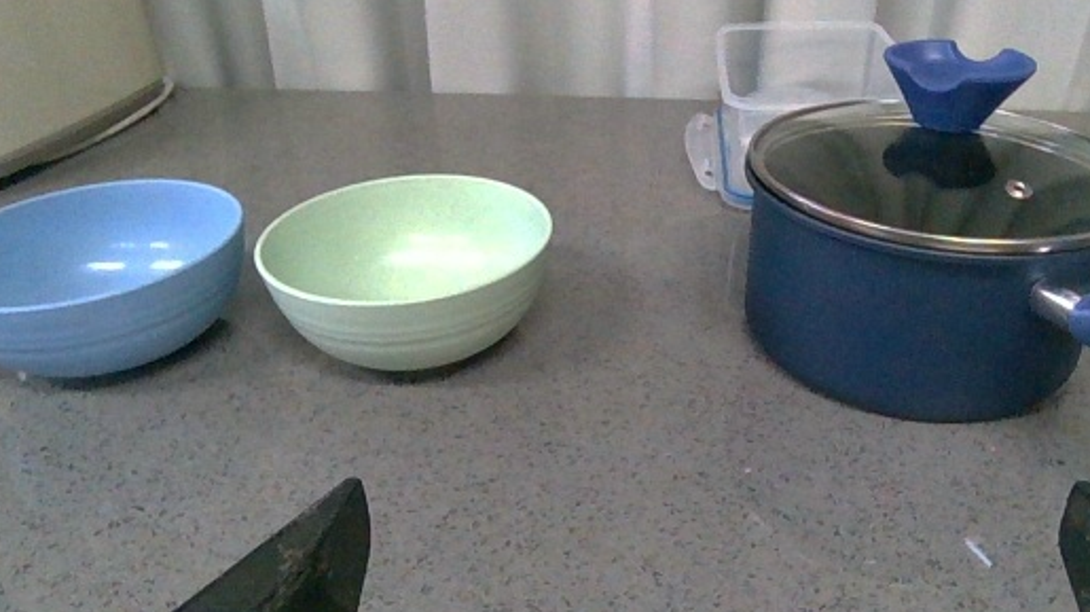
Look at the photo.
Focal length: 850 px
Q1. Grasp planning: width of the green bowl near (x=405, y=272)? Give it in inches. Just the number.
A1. 5

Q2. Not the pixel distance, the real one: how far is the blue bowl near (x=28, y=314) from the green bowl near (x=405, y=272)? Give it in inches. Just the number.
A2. 7

